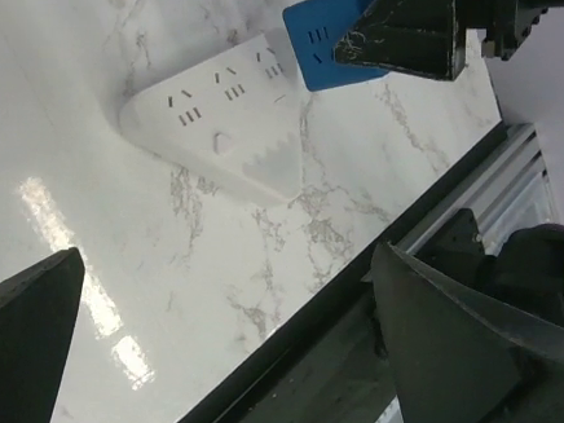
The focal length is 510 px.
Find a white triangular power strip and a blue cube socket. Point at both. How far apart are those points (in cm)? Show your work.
White triangular power strip: at (221, 118), depth ~ 34.9 cm
Blue cube socket: at (317, 21), depth ~ 31.9 cm
Offset across the image ~ 8.3 cm
Depth offset = 34.9 - 31.9 = 3.0 cm
Straight-line distance = sqrt(offset across the image**2 + depth offset**2) = sqrt(8.3**2 + 3.0**2) = 8.8 cm
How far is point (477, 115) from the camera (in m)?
0.607
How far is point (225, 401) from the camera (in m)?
0.391
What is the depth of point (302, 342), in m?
0.439
